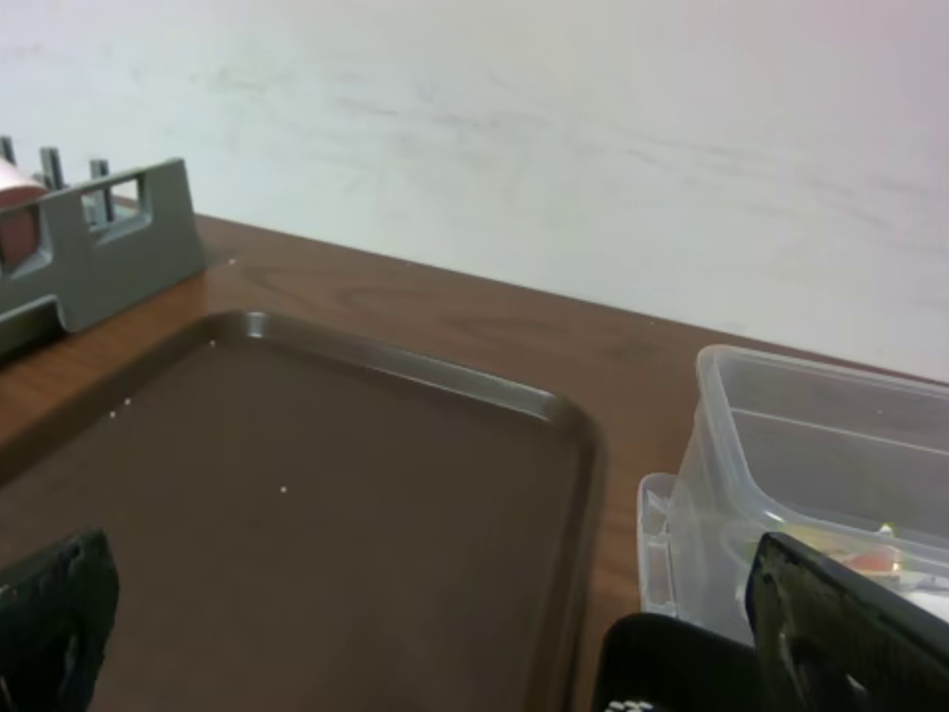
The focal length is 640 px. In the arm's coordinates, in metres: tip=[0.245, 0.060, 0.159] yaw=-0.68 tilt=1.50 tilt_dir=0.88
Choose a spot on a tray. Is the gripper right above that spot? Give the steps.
Tray: at (339, 487)
Spot straight below the gripper: below the picture
Gap right in the picture: about -0.035 m
Gap up in the picture: about 0.206 m
Picture right, in the arm's axes = (cos(yaw), sin(yaw)) = (cos(-0.68), sin(-0.68)) = (0.778, -0.629)
Picture up, in the arm's axes = (-sin(yaw), cos(yaw)) = (0.629, 0.778)
Move = gap right * picture right + gap up * picture up = -0.035 * (0.778, -0.629) + 0.206 * (0.629, 0.778) = (0.102, 0.182) m
New position = tip + move = (0.245, 0.060) + (0.102, 0.182) = (0.347, 0.242) m
Length of the move = sqrt(0.102^2 + 0.182^2) = 0.209 m
Lined up (within 0.02 m)? 0.209 >= 0.02, so no
